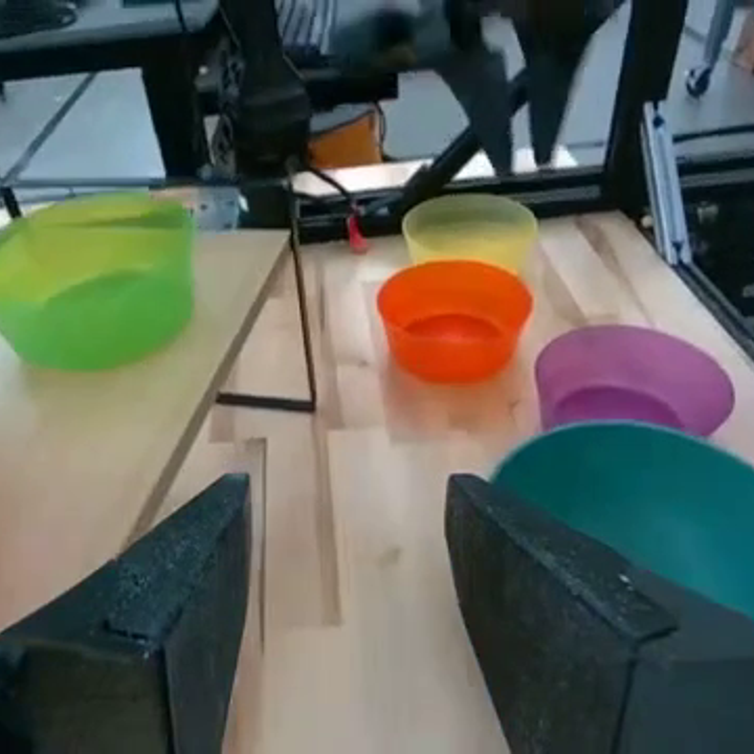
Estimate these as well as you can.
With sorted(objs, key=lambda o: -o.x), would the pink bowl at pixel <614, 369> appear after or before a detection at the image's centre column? before
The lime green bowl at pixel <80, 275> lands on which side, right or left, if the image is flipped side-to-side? right
